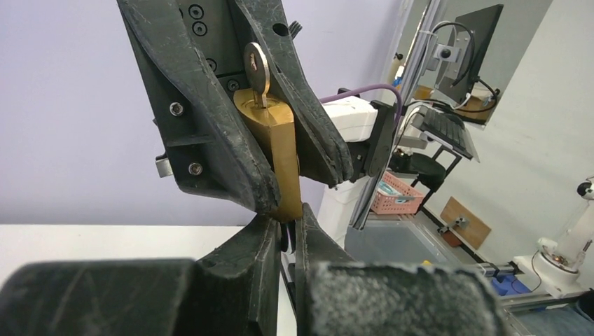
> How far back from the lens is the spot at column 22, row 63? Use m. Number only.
0.58
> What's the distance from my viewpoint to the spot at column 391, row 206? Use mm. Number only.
1110
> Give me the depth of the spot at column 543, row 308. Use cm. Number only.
85
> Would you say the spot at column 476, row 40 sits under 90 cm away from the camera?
Yes
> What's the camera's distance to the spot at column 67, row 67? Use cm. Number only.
60
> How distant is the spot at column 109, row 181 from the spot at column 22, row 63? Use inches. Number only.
11
